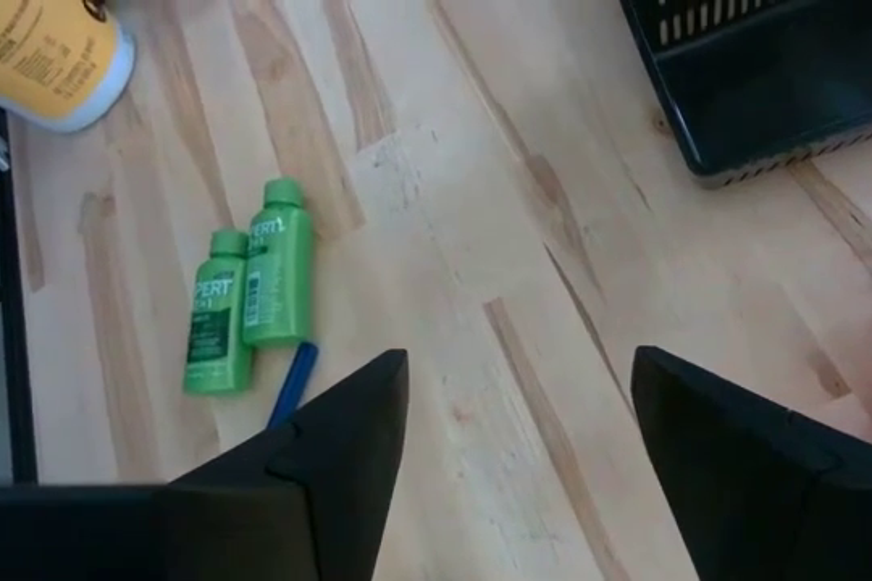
**How far from the tips of my gripper is the green tube located at (x=217, y=352)?
A) 9.3 cm
B) 24.2 cm
C) 15.0 cm**
B

